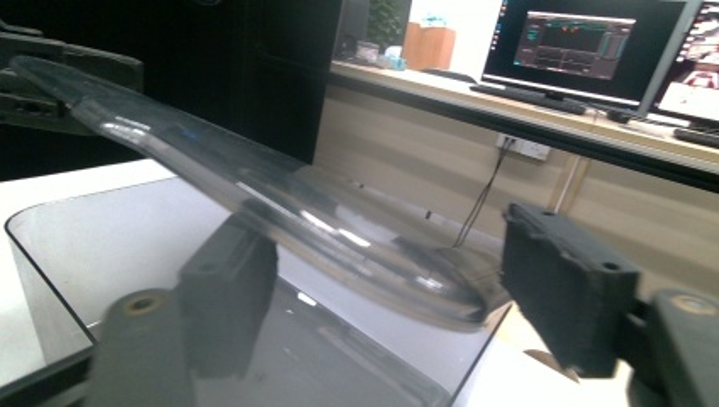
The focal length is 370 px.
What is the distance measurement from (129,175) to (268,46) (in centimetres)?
104.2

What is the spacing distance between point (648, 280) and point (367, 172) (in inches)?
43.60

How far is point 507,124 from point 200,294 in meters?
1.002

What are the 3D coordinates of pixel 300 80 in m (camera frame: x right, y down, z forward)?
(-0.203, -0.439, 1.308)

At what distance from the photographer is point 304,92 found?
4.311ft

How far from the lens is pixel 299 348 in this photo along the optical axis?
10.45 inches

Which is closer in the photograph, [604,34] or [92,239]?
[92,239]

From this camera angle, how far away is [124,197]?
0.240m

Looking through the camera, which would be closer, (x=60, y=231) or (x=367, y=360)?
(x=60, y=231)

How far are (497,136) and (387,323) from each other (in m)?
1.161

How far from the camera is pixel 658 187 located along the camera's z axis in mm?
1100

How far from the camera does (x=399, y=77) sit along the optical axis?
1.485m

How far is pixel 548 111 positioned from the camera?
127.3 centimetres

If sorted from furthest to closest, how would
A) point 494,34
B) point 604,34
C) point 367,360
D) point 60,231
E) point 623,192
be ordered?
point 494,34 > point 604,34 > point 623,192 > point 367,360 > point 60,231

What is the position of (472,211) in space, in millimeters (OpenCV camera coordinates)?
(446, 29, 1435)

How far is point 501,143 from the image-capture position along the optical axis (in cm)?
128.6

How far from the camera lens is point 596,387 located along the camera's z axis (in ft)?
0.902
